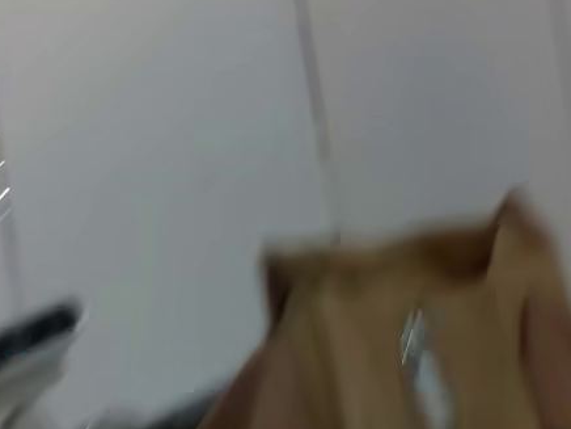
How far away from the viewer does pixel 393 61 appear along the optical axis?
89.8cm

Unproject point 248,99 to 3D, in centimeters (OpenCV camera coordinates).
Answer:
(-4.6, -14.3, 99.0)

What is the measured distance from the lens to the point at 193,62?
962 mm

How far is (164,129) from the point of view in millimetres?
930

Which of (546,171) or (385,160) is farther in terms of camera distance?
(385,160)

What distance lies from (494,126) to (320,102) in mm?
278

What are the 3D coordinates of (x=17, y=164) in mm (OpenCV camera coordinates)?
(-281, -52, 840)

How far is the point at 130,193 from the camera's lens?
896mm

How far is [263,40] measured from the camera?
3.327 ft

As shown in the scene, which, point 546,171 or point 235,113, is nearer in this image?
point 546,171

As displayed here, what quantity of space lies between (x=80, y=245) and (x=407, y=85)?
398 millimetres

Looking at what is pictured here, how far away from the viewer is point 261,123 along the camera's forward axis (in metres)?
0.994

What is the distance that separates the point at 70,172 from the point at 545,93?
493mm

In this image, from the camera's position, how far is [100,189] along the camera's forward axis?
34.62 inches

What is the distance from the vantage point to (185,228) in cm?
92.2

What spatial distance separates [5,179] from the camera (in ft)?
2.725

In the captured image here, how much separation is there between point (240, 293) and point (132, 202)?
6.54 inches

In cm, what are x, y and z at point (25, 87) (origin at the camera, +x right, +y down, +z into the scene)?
(-27.7, -13.5, 85.8)

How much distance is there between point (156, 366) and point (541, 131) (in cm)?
47.2

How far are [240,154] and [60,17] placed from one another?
0.830 ft
